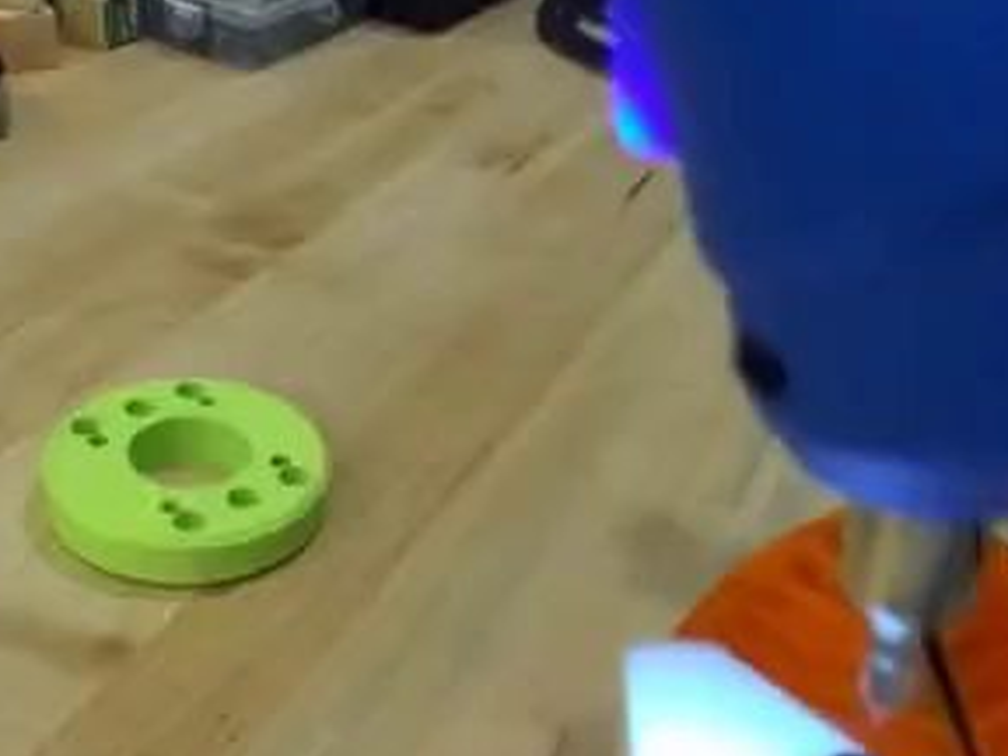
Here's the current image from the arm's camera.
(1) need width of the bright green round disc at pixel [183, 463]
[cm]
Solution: 8.4 cm.
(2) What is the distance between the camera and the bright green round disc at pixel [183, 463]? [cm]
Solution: 42.2 cm.
